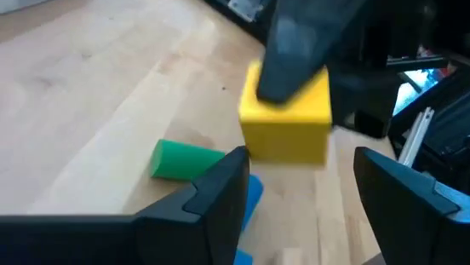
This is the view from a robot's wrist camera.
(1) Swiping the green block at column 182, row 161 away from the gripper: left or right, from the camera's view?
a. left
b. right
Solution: a.
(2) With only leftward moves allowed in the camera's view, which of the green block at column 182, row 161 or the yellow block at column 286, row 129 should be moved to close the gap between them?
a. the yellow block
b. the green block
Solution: a.
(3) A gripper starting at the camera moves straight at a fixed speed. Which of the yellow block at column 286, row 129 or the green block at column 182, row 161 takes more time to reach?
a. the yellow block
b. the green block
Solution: b.
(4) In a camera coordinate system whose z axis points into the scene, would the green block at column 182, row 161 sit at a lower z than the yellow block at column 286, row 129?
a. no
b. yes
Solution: a.
